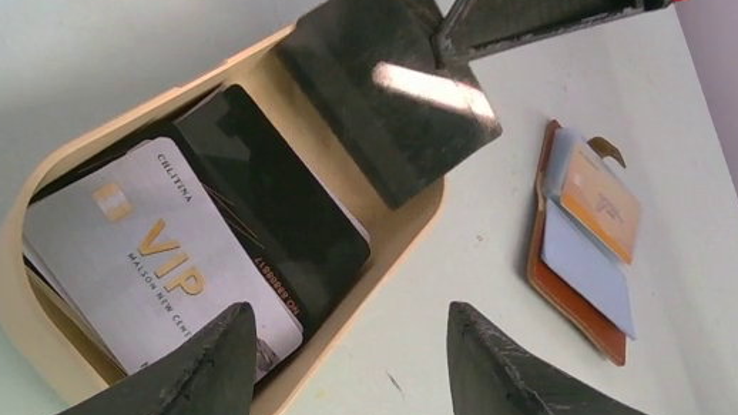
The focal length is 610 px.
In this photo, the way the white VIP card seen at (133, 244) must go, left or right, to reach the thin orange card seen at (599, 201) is right.
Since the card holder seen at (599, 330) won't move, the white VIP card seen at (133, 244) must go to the right in the image to meet it.
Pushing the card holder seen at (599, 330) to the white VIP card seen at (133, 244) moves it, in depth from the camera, closer
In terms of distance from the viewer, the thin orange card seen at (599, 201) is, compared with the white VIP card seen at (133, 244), farther.
